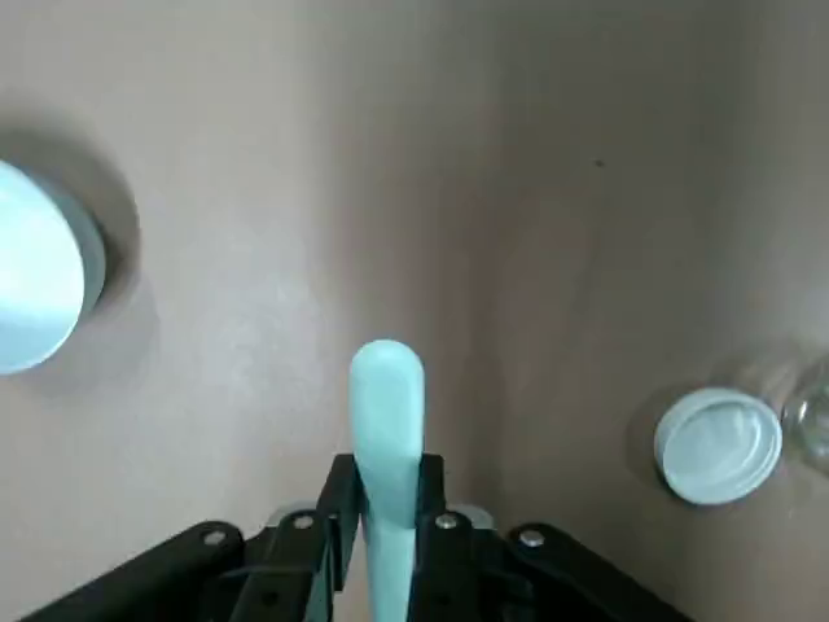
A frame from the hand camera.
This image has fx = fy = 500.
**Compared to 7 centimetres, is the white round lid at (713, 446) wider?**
yes

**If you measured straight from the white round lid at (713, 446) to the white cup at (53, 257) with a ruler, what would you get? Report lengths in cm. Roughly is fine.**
Estimated: 45 centimetres.

